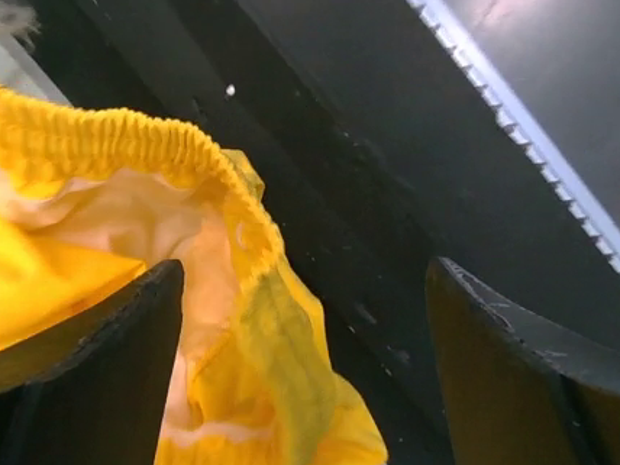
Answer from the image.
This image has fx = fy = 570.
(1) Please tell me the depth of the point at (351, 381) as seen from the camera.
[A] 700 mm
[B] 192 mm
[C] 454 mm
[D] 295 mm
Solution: D
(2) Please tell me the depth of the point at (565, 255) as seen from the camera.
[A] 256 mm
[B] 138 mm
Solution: A
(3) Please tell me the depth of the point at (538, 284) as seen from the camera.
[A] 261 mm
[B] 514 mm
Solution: A
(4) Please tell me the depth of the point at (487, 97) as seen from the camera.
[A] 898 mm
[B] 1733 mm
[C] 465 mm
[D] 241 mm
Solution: D
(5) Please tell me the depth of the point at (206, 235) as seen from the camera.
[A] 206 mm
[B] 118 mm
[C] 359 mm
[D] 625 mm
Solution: A
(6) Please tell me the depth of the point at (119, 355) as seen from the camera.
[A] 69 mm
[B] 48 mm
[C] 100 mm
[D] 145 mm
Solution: C
